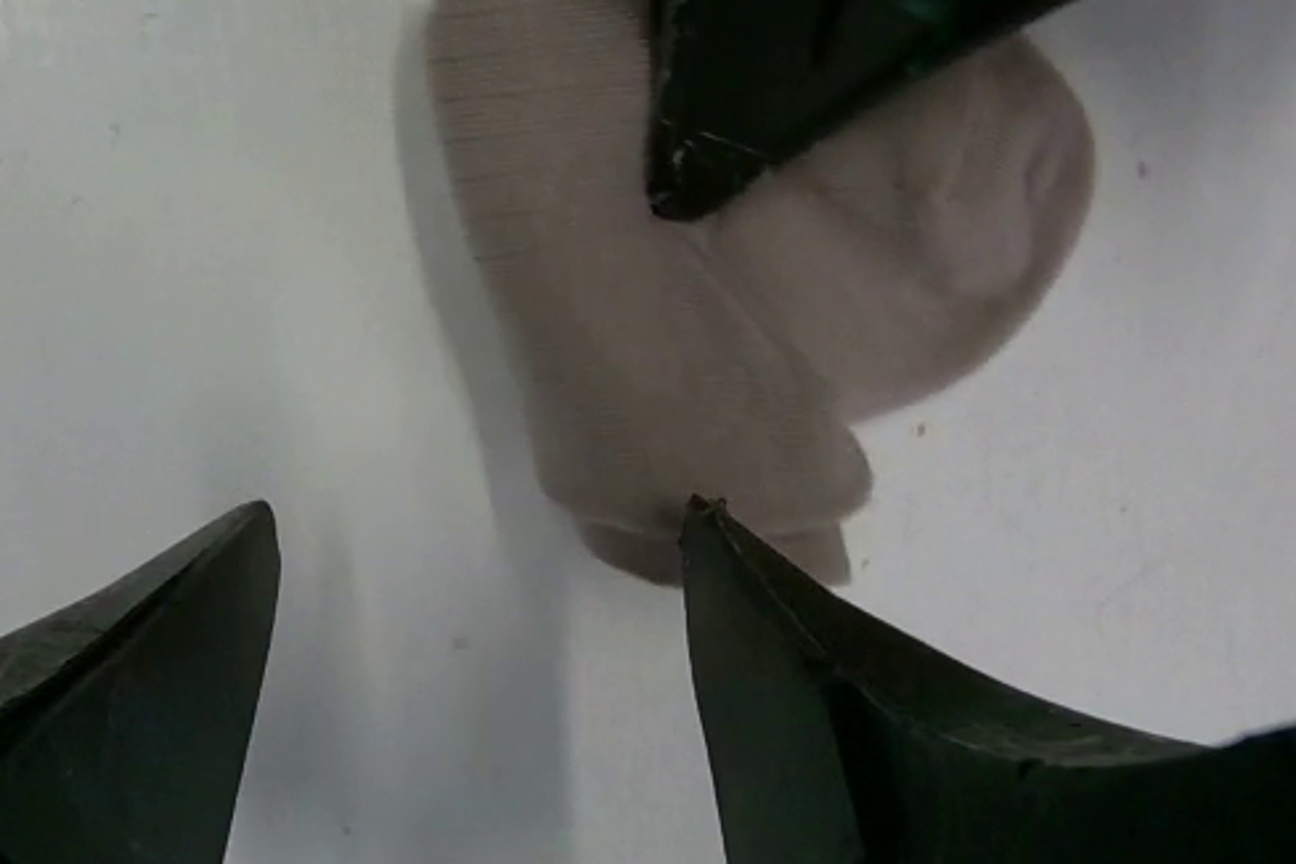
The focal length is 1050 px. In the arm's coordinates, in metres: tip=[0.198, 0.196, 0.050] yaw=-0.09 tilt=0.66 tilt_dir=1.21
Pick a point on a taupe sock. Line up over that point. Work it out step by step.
Taupe sock: pixel (693, 359)
Where the gripper would land: (436, 448)
Gap right in the picture ≈ 0.035 m
Gap up in the picture ≈ 0.022 m
Picture right, in the arm's axes = (cos(yaw), sin(yaw)) = (cos(-0.09), sin(-0.09)) = (0.996, -0.090)
Picture up, in the arm's axes = (-sin(yaw), cos(yaw)) = (0.090, 0.996)
Move = gap right * picture right + gap up * picture up = 0.035 * (0.996, -0.090) + 0.022 * (0.090, 0.996) = (0.037, 0.019) m
Goal = tip + move = (0.198, 0.196) + (0.037, 0.019) = (0.235, 0.215) m
Length of the move = sqrt(0.037^2 + 0.019^2) = 0.042 m
Already lined up (within 0.02 m)? 0.042 >= 0.02, so no
